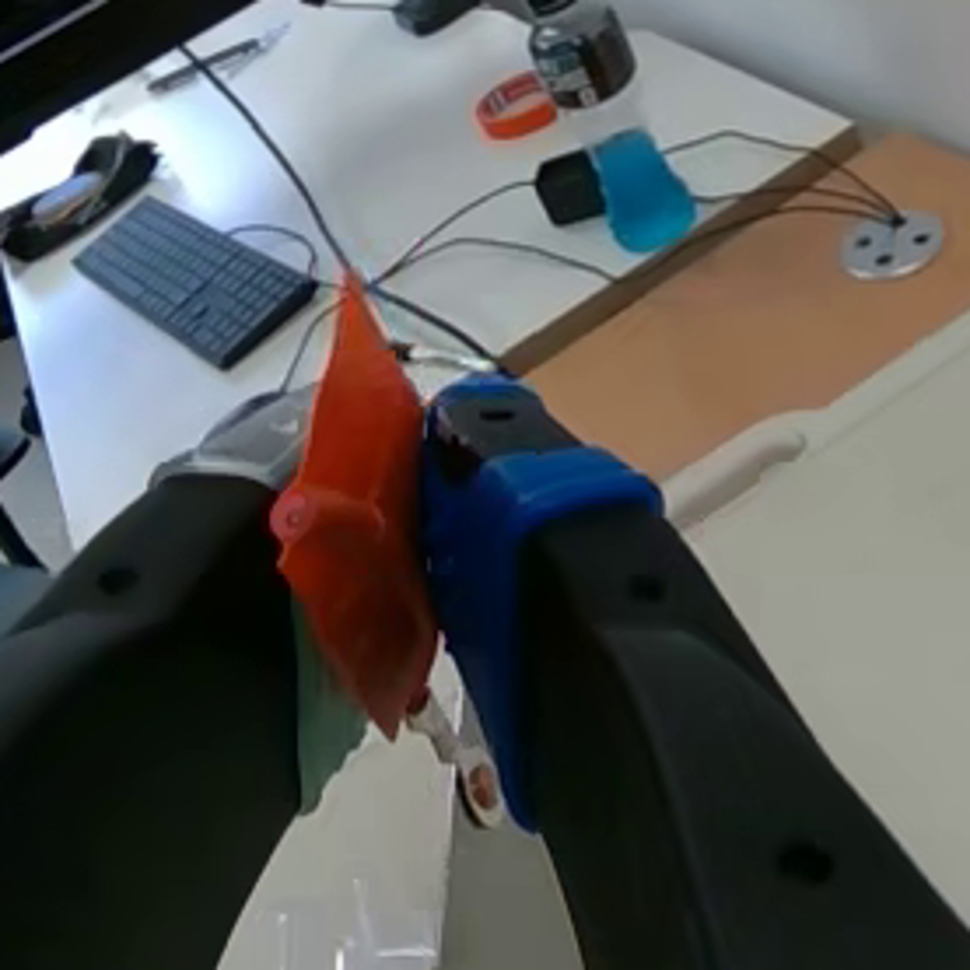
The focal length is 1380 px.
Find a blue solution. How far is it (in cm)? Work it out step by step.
Location: (649, 204)
Edge pixels: (614, 139), (668, 248)
Size in pixels = √((668 − 614)² + (248 − 139)²) = 122 px
True size ≈ 9.5 cm
Depth = focal length × true size ÷ size in pixels = 1380 × 9.5 ÷ 122 = 107.5 cm
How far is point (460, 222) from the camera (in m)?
1.209
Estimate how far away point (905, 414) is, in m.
0.518
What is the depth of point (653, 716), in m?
0.076
